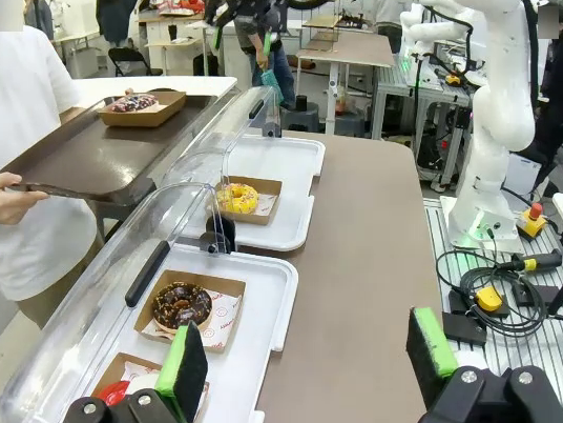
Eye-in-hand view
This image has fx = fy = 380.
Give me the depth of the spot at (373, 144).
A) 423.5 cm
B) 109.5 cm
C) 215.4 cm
B
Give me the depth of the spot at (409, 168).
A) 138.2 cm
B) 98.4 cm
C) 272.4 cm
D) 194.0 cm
B
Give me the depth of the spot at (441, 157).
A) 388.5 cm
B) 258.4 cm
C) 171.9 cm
B
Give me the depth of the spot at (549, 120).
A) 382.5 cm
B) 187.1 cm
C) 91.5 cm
B
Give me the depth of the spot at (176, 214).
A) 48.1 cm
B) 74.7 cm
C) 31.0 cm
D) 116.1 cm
A
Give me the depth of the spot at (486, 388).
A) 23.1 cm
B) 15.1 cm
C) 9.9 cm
C
